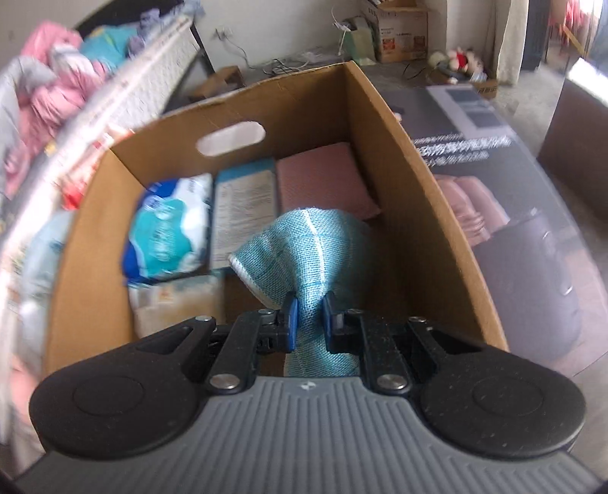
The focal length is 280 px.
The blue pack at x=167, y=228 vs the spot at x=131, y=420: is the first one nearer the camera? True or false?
False.

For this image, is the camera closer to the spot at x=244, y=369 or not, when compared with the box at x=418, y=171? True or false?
True.

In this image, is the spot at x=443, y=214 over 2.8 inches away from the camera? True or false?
True.

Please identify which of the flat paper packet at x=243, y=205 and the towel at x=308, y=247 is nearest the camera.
The towel.

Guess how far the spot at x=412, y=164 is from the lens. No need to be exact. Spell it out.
Six inches.

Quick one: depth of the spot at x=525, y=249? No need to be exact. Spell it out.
Ten inches.

